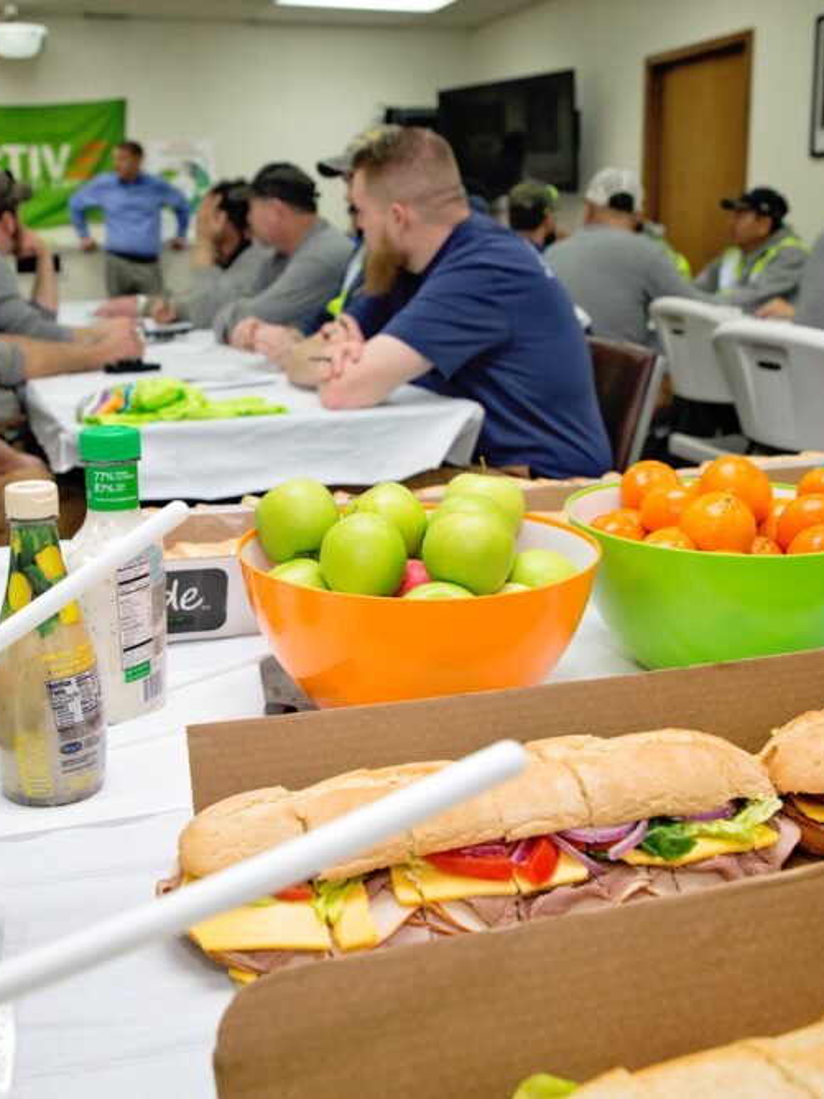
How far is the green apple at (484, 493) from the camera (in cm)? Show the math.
Edges: (449, 482), (526, 513)
Actual size ≈ 8.4 cm
Size in pixels = sqrt((526 - 449)^2 + (513 - 482)^2) = 83 px
Focal length ≈ 1070 px
Depth = focal length * actual size / size in pixels = 1070 * 8.4 / 83 = 108.3 cm
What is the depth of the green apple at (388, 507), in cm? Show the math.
Edges: (349, 504), (420, 555)
Actual size ≈ 8.2 cm
Size in pixels = sqrt((420 - 349)^2 + (555 - 504)^2) = 87 px
Depth = focal length * actual size / size in pixels = 1070 * 8.2 / 87 = 100.9 cm
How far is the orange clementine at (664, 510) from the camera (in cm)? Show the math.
Edges: (640, 504), (688, 504)
Actual size ≈ 4.7 cm
Size in pixels = 688 - 640 = 48 px
Depth = focal length * actual size / size in pixels = 1070 * 4.7 / 48 = 104.8 cm
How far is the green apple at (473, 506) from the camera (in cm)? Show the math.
Edges: (430, 513), (517, 528)
Actual size ≈ 8.2 cm
Size in pixels = sqrt((517 - 430)^2 + (528 - 513)^2) = 88 px
Depth = focal length * actual size / size in pixels = 1070 * 8.2 / 88 = 99.7 cm
